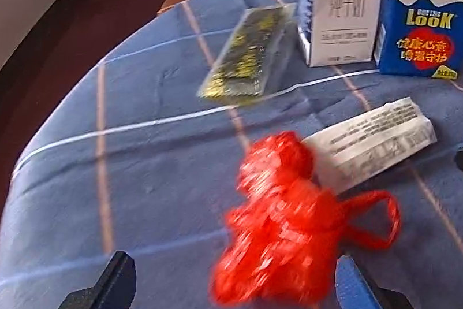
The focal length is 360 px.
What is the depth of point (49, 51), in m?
1.616
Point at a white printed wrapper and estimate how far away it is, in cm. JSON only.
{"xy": [373, 144], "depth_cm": 19.0}
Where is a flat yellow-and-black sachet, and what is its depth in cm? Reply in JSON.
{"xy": [249, 51], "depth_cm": 25.6}
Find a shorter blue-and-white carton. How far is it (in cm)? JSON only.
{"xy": [428, 25], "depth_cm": 21.8}
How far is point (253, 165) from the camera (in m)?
0.172
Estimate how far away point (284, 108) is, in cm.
23.6
